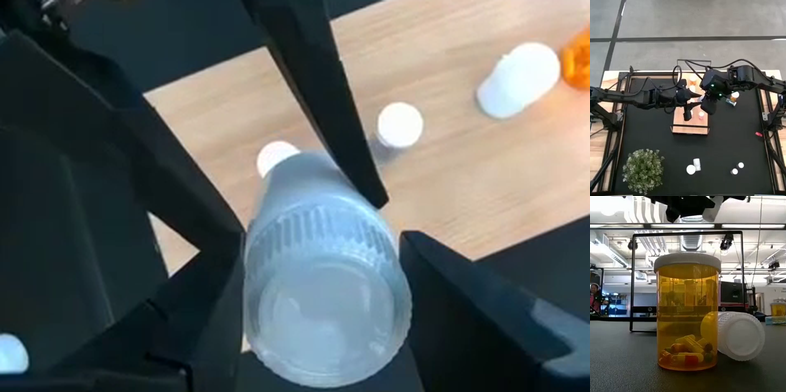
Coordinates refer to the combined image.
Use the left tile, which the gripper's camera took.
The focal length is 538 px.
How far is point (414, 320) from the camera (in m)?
0.094
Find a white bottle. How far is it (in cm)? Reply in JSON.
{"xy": [518, 78], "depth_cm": 32.0}
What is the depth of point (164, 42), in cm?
44.7
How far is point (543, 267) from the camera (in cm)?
39.7
